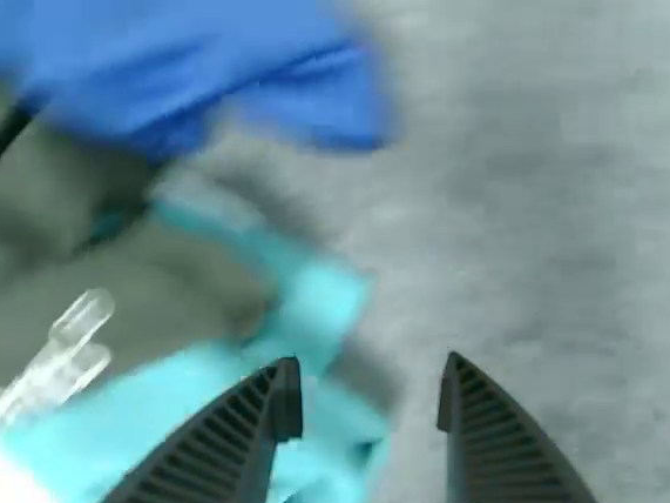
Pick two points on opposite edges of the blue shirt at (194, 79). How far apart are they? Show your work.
Real size: about 14.9 cm
Endpoints: (13, 79), (379, 79)
Apparent size = 379 - 13 = 366 px
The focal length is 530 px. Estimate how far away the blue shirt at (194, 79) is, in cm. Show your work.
Distance from the camera = focal length * real size / apparent size = 530 * 14.9 / 366 = 21.6 cm
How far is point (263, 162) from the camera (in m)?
0.254
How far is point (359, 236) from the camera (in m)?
0.255
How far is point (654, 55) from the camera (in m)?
0.247
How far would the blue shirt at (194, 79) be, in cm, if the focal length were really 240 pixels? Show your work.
Distance from the camera = focal length * real size / apparent size = 240 * 14.9 / 366 = 9.8 cm
